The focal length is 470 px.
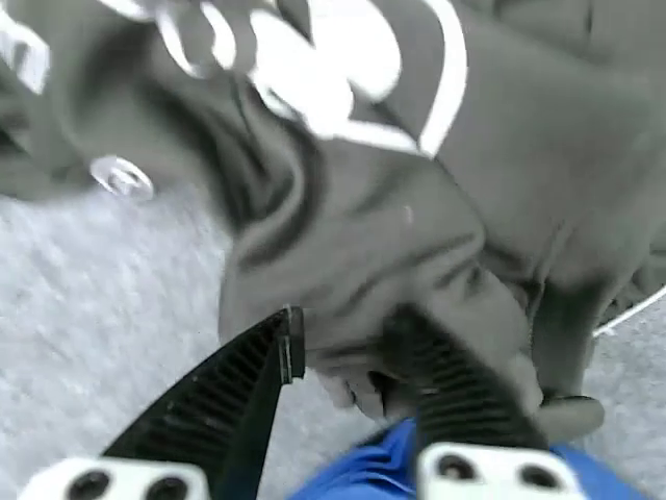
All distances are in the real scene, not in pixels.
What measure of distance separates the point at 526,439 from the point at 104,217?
5.09 inches

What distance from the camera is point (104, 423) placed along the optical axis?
0.186 meters

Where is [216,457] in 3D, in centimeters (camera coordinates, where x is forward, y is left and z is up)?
(8.0, 1.8, -3.6)

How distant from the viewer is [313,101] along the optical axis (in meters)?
0.122

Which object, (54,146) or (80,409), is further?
(80,409)

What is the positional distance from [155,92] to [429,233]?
83 mm

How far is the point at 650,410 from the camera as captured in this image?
0.184 meters

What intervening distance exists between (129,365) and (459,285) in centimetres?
12.0

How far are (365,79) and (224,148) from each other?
4.3 cm

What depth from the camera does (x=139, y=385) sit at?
0.583 ft

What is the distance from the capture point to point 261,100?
12.4cm

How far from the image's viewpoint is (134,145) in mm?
124

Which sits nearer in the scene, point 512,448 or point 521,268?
point 512,448

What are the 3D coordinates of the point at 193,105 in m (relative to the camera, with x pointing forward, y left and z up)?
(0.126, 0.034, 0.037)

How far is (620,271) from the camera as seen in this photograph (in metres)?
0.140

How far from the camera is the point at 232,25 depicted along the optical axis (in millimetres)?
115

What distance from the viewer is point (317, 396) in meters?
0.180

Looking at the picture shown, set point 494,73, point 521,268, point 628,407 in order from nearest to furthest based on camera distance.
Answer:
point 494,73 < point 521,268 < point 628,407

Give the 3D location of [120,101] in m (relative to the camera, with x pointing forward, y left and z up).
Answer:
(0.122, 0.052, 0.037)

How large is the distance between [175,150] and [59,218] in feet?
0.168

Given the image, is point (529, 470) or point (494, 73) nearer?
point (529, 470)

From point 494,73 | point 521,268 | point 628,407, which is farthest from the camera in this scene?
point 628,407

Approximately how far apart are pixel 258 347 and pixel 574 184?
9.8cm
